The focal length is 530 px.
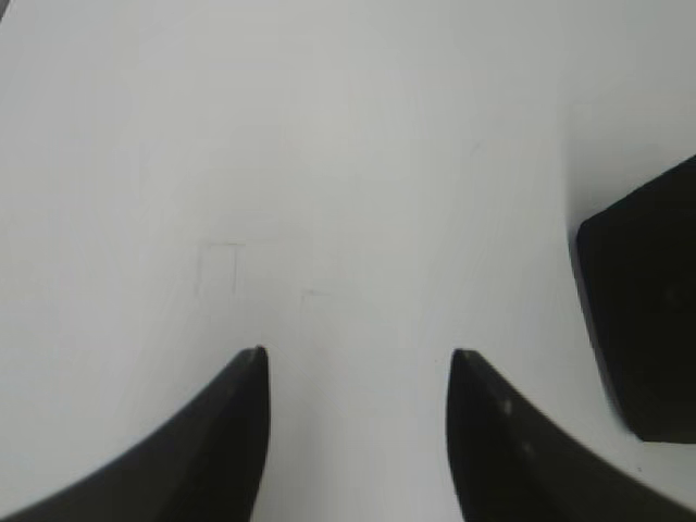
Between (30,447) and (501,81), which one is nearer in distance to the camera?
(30,447)

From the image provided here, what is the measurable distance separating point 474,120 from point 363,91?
0.089 metres

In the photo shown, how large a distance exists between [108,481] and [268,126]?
35.3cm

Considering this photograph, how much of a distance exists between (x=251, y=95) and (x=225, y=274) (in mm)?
151

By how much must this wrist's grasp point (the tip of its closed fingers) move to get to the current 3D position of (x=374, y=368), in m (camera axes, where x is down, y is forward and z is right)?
(0.041, 0.200, 0.012)

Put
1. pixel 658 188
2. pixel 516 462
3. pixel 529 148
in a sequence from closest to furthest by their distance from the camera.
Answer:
1. pixel 516 462
2. pixel 658 188
3. pixel 529 148

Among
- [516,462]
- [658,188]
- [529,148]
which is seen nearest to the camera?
[516,462]

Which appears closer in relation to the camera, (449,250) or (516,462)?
(516,462)

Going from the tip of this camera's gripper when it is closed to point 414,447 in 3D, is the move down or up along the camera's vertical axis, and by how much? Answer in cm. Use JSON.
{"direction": "down", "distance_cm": 8.0}

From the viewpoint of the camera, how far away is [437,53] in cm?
43.8

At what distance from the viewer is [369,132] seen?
401mm

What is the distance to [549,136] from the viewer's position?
0.400m

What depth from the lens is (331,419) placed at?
306mm

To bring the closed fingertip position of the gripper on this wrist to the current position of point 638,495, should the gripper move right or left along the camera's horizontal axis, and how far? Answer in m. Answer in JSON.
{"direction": "right", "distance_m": 0.034}

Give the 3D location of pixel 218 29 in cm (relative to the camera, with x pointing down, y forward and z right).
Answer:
(-17.8, 44.4, -11.0)

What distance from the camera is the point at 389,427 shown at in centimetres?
30.5

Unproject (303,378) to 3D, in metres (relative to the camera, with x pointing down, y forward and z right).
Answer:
(0.079, 0.316, -0.028)

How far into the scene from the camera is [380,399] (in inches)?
12.27

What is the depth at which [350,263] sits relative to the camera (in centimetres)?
35.0

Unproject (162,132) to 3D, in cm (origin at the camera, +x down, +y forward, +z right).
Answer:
(-8.4, 39.6, -13.9)

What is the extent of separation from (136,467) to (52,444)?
27.4 centimetres

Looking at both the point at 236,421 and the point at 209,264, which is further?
the point at 209,264

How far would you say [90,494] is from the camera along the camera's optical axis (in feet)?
0.217

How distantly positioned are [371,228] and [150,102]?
19.8 cm

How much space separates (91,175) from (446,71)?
278 mm

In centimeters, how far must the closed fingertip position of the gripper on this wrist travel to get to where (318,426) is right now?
19.8

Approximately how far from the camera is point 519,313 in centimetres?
33.6
